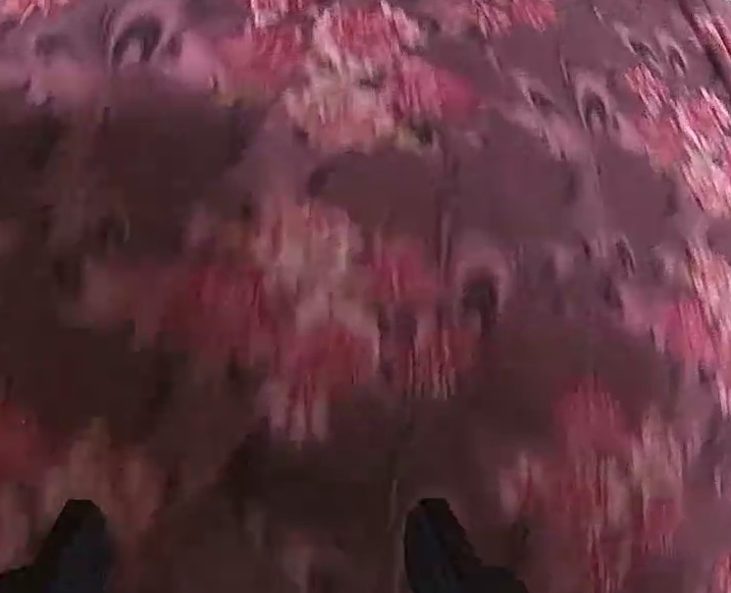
How much is the distance from the spot at pixel x=264, y=335 to the spot at pixel x=334, y=102? (Unit: centimetres)
Answer: 6.5 cm
Need to know if the spot at pixel x=576, y=92 is further from the camera than the spot at pixel x=264, y=335.
Answer: Yes
How much distance separates the camera from the spot at pixel x=515, y=450? (Unit: centimetres)
Answer: 14.3 cm
Now find how far the spot at pixel x=237, y=145 is from the spot at pixel x=658, y=492. (Unit: centimetres)
Answer: 13.9 cm
Find the distance between the spot at pixel x=237, y=145 and the camera. (Unit: centimetres)
Answer: 14.6 cm
How far would I have to move to get from the spot at pixel x=96, y=248 to the spot at pixel x=515, y=450 in a straight line? (Unit: centimetres)
Answer: 10.6 cm
Distance of the spot at pixel x=334, y=102 from the lens? (Unit: centimetres)
Answer: 15.8 cm
Say the depth of the spot at pixel x=96, y=248. (Unit: centimetres)
Answer: 12.8 cm
